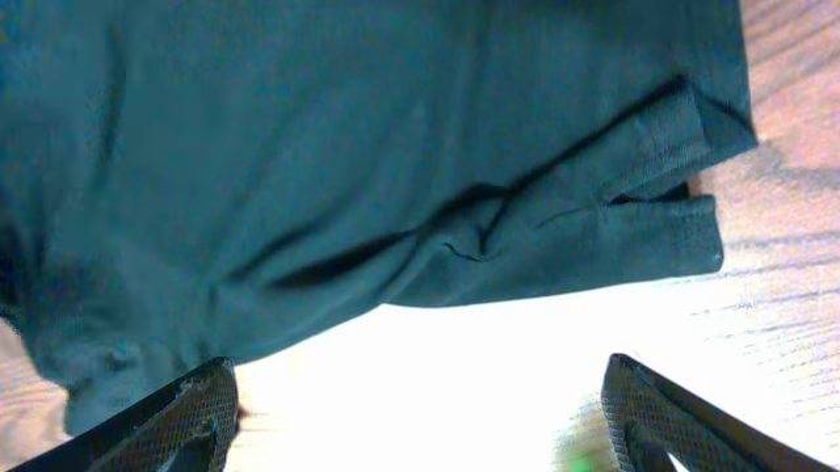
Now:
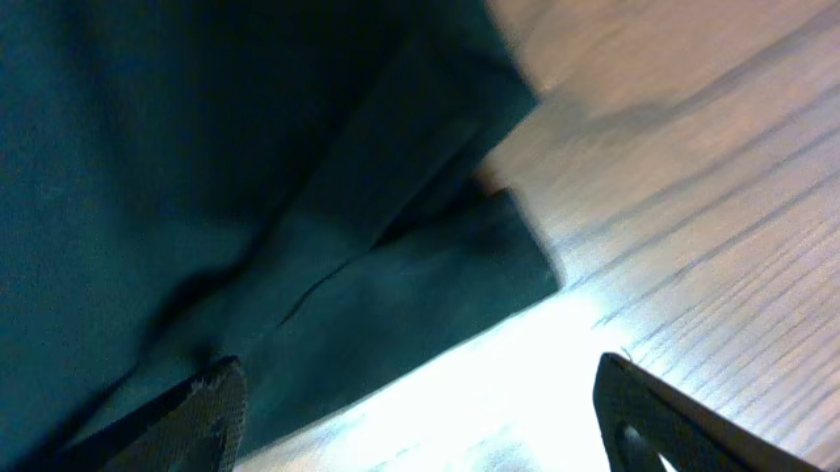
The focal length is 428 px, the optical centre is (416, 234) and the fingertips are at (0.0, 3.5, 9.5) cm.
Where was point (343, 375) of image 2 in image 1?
[550, 274]
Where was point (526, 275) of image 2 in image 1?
[701, 254]
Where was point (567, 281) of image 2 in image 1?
[724, 269]
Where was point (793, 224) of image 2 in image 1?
out of view
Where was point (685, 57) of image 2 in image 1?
out of view
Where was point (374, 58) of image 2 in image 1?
[653, 87]
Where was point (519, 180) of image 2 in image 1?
[714, 193]
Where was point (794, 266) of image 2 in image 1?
out of view
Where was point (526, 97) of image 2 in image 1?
[750, 140]
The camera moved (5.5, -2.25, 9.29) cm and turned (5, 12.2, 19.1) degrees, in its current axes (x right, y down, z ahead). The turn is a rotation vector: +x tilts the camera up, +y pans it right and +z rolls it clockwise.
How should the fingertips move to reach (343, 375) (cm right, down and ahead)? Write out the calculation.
Same point in image 1: (550, 274)
Lens distortion: small
Corrected for the turn = (550, 274) rotated by (-5, -12.2, -19.1) degrees = (468, 279)
Shift in x = 468 - 343 = 125 px
Pixels from centre = 468 - 416 = 52 px
Depth = (focal length · move right - pixels from centre · move ahead) / shift = (428 · 5.5 - 52 · 9.29) / 125 = (2354 - 483.08) / 125 = 1870.92 / 125 = 15.0 cm
Right of the camera = (x - centre x) · depth / focal length = (343 - 416) · 15.0 / 428 = -2.6 cm
Down from the camera = (y - centre y) · depth / focal length = (375 - 234) · 15.0 / 428 = 4.9 cm
Offset = (right, down, depth) - fingertips = (-2.6, 4.9, 15.0) - (0.0, 3.5, 9.5) = (-2.6, 1.4, 5.5) cm
Is that point where the fingertips would close? no
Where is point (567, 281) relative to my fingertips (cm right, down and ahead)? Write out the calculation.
Same point in image 1: (724, 269)
Lens distortion: small
Corrected for the turn = (724, 269) rotated by (-5, -12.2, -19.1) degrees = (605, 223)
Shift in y = 223 - 281 = -58 px
Pixels from centre = 223 - 234 = -11 px
Depth = (focal length · move down - pixels from centre · move ahead) / shift = (428 · (-2.25) - (-11) · 9.29) / (-58) = (-963 - (-102.19)) / (-58) = -860.81 / (-58) = 14.8 cm
Right of the camera = (x - centre x) · depth / focal length = (567 - 416) · 14.8 / 428 = 5.2 cm
Down from the camera = (y - centre y) · depth / focal length = (281 - 234) · 14.8 / 428 = 1.6 cm
Offset = (right, down, depth) - fingertips = (5.2, 1.6, 14.8) - (0.0, 3.5, 9.5) = (5.2, -1.9, 5.3) cm
Is that point where the fingertips would close? no
